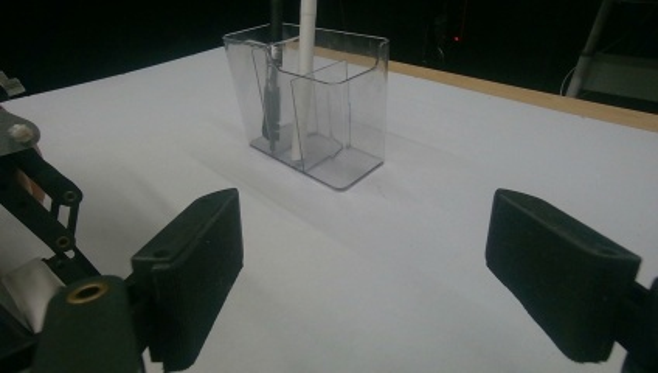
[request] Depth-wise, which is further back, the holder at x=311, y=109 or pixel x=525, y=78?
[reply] Pixel x=525, y=78 is further.
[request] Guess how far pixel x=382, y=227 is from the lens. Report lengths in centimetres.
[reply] Somewhere near 23.0 centimetres.
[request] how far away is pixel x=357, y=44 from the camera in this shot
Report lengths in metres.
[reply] Its depth is about 0.255 metres.
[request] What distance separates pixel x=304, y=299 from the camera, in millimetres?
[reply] That's 188 millimetres.
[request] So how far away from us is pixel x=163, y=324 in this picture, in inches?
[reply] About 2.6 inches.
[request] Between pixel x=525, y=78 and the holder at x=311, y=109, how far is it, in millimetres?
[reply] I get 1813 millimetres.
